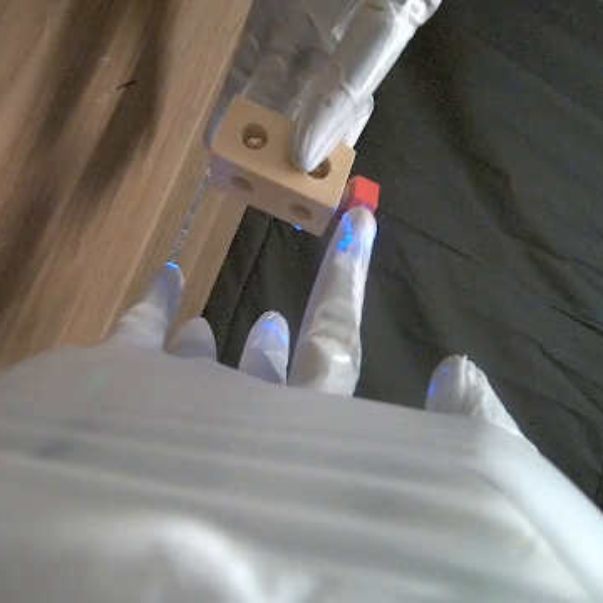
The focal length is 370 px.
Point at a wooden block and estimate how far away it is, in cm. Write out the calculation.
Location: (258, 176)
Opposite edges: (216, 137), (340, 195)
Apparent size = √((340 - 216)² + (195 - 137)²) = 137 px
Actual size ≈ 6.0 cm
Distance = focal length · actual size / apparent size = 370 · 6.0 / 137 = 16.2 cm
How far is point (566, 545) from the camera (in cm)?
5.6
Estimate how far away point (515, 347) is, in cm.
69.5
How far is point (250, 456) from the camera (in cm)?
6.2
